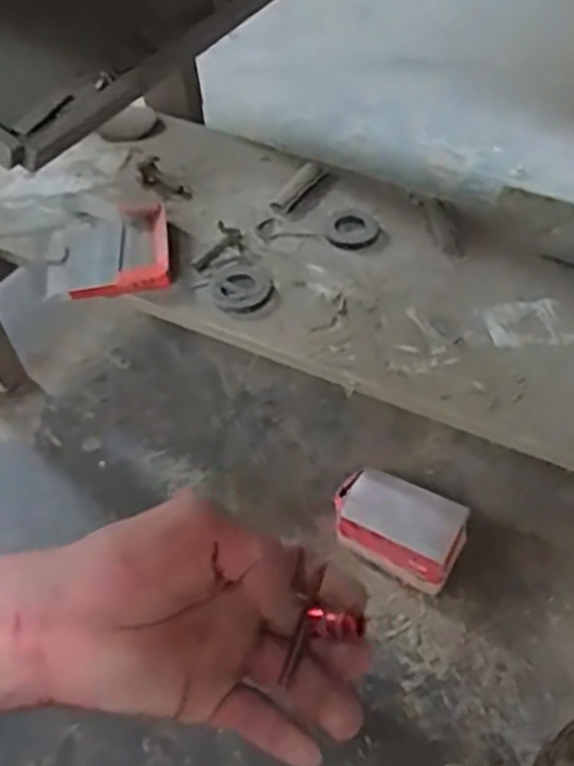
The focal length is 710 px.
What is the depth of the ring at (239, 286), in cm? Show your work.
Opposite edges: (211, 289), (275, 289)
True size ≈ 6.8 cm
Size in the image = 275 - 211 = 64 px
Distance = focal length · true size / size in the image = 710 · 6.8 / 64 = 75.4 cm
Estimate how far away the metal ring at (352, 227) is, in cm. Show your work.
Opposite edges: (324, 231), (381, 231)
True size ≈ 6.7 cm
Size in the image = 381 - 324 = 57 px
Distance = focal length · true size / size in the image = 710 · 6.7 / 57 = 83.5 cm
